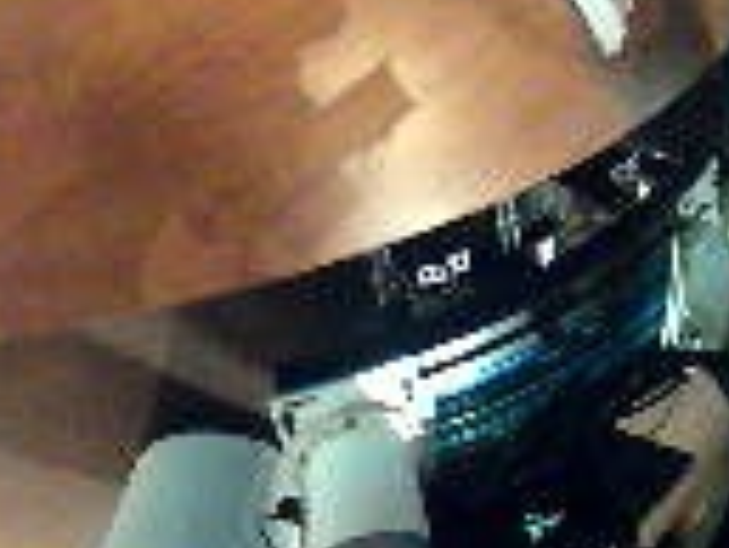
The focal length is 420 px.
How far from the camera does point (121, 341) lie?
1065mm

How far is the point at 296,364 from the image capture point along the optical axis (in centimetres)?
41.5

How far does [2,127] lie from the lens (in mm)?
190

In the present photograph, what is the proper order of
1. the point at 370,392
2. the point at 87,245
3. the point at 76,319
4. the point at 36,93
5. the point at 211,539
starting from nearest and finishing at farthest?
the point at 36,93 → the point at 87,245 → the point at 76,319 → the point at 370,392 → the point at 211,539

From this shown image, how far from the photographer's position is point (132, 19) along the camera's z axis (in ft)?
0.64

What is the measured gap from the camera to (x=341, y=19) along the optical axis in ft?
0.76

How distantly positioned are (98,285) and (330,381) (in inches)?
8.35

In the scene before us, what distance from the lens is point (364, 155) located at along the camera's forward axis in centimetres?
26.5

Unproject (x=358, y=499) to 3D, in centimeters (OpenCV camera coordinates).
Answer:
(1.5, 16.2, 33.3)

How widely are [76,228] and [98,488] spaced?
1550 millimetres

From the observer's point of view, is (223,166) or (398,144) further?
(398,144)

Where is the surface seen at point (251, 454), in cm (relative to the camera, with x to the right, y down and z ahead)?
(-23.8, 46.4, 110.3)

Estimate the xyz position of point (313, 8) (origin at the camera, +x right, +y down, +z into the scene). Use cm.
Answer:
(-1.2, -14.1, 22.4)

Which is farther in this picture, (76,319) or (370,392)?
(370,392)

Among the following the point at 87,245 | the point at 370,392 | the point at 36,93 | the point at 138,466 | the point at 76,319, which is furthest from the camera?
the point at 138,466

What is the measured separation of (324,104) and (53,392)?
1.33 meters

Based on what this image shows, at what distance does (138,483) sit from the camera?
1.01 meters

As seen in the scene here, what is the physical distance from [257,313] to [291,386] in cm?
75.1

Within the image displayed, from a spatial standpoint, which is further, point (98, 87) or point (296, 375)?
point (296, 375)

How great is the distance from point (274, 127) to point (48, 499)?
1.85 meters

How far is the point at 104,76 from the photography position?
0.20m

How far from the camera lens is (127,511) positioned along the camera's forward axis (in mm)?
934
